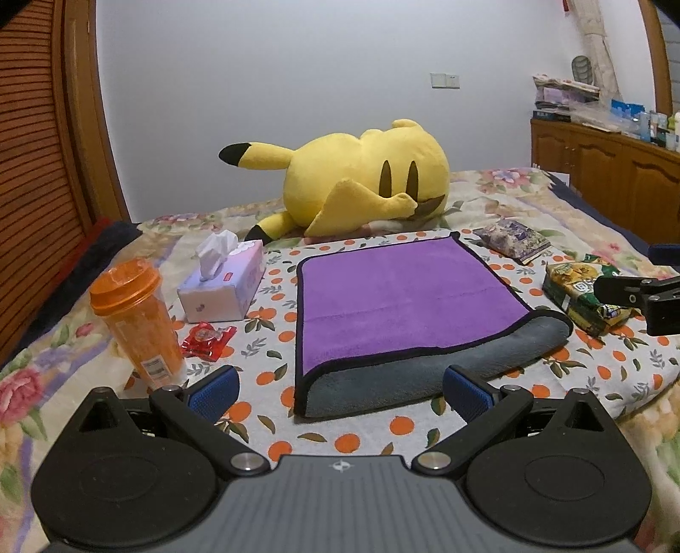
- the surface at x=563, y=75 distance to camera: 1305 mm.
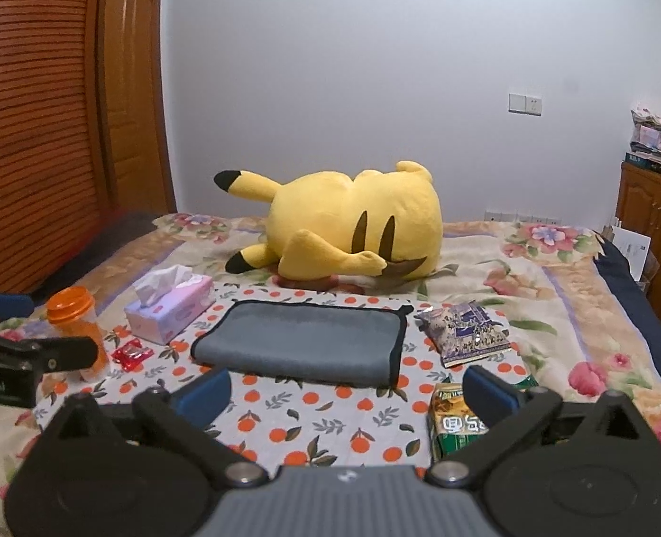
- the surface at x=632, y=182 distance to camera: 1204 mm.
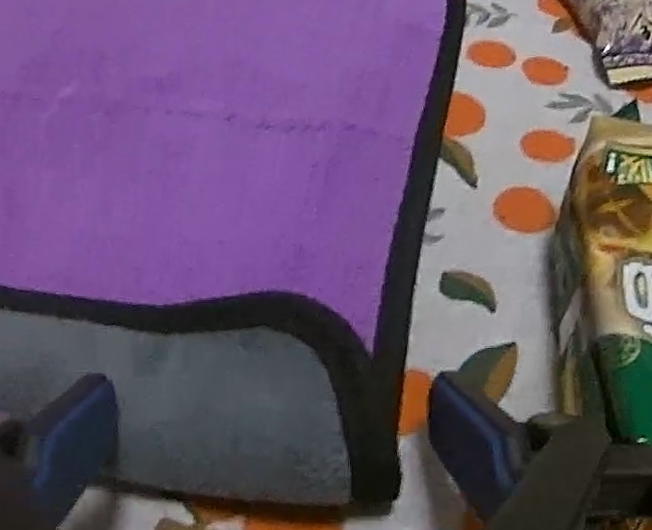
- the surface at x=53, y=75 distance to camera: 278 mm.
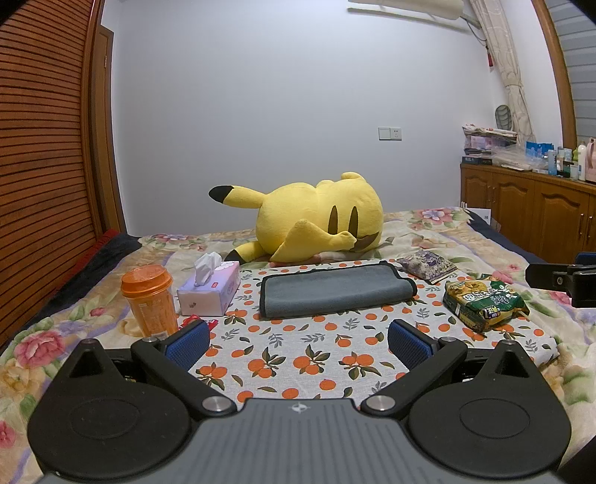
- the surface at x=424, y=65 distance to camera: 1517 mm.
